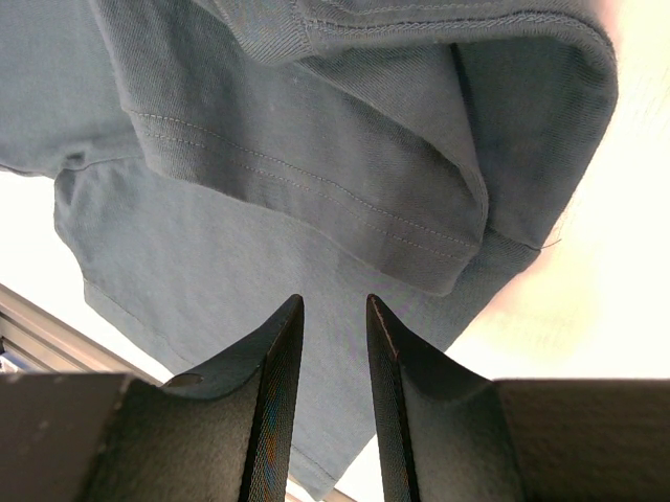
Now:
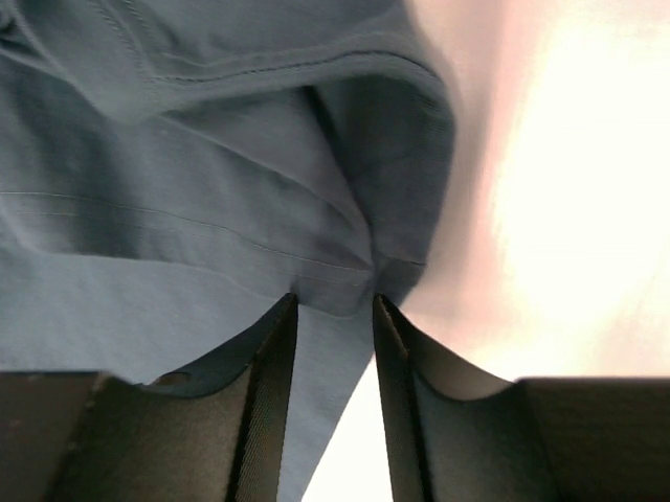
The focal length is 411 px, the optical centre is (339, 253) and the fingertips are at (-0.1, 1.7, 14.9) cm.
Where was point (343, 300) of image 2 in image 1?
[442, 274]
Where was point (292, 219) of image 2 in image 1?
[409, 182]
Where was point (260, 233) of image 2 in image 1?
[371, 193]
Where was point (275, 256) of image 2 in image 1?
[383, 218]
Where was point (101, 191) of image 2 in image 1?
[225, 129]
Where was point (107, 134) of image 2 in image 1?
[238, 75]
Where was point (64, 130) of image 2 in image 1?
[203, 64]
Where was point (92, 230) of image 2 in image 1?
[213, 164]
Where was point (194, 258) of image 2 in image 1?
[296, 210]
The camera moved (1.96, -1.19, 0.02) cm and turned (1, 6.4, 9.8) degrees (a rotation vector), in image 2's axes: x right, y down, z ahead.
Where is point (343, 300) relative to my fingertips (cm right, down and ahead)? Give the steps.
Same point in image 1: (442, 274)
Lens distortion: small
Without the rotation = (442, 274) rotated by (-1, -6.4, -9.8) degrees = (397, 267)
Parallax in x = 397 - 343 = 54 px
Pixels from centre = 397 - 339 = 58 px
Depth = (focal length * move right - pixels from centre * move ahead) / parallax = (411 * 1.96 - 58 * 0.02) / 54 = (805.56 - 1.16) / 54 = 804.4 / 54 = 14.9 cm
Right of the camera = (x - centre x) * depth / focal length = (343 - 339) * 14.9 / 411 = 0.1 cm
Down from the camera = (y - centre y) * depth / focal length = (300 - 253) * 14.9 / 411 = 1.7 cm
Offset = (right, down, depth) - fingertips = (0.1, 1.7, 14.9) - (-0.1, 1.7, 14.9) = (0.2, 0.0, 0.0) cm
If I closed now, would that point be between the fingertips? yes
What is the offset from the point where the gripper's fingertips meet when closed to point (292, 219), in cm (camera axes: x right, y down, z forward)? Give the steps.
Same point in image 1: (409, 182)
Lens distortion: small
Without the rotation = (409, 182) rotated by (-1, -6.4, -9.8) degrees = (350, 183)
Parallax in x = 350 - 292 = 58 px
Pixels from centre = 350 - 339 = 11 px
Depth = (focal length * move right - pixels from centre * move ahead) / parallax = (411 * 1.96 - 11 * 0.02) / 58 = (805.56 - 0.22) / 58 = 805.34 / 58 = 13.9 cm
Right of the camera = (x - centre x) * depth / focal length = (292 - 339) * 13.9 / 411 = -1.6 cm
Down from the camera = (y - centre y) * depth / focal length = (219 - 253) * 13.9 / 411 = -1.1 cm
Offset = (right, down, depth) - fingertips = (-1.6, -1.1, 13.9) - (-0.1, 1.7, 14.9) = (-1.5, -2.8, -1.0) cm
If I closed now, would that point be between the fingertips? no
